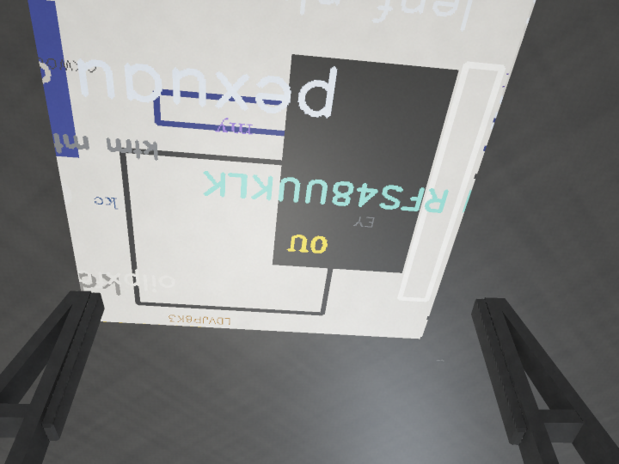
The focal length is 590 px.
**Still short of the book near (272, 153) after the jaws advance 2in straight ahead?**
Yes

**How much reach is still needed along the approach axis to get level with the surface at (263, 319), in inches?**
2.5in from the fingertips.

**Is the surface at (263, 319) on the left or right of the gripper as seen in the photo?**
It's left for the surface at (263, 319).

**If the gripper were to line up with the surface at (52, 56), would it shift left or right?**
Hmm, left.

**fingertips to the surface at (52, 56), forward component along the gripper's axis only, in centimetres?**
Close to 6.5cm.

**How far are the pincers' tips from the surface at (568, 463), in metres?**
Approximately 0.247m.

